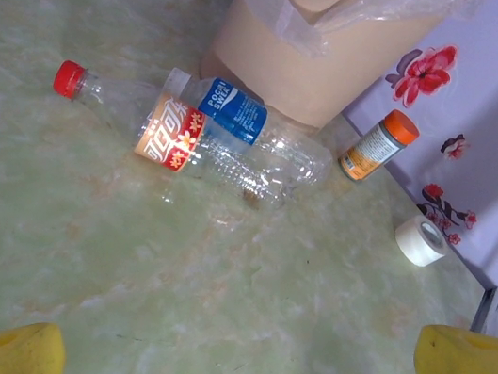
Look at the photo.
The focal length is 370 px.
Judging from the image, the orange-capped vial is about 12 cm long.
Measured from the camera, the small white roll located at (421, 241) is 50 cm away.
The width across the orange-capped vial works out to 5 cm.
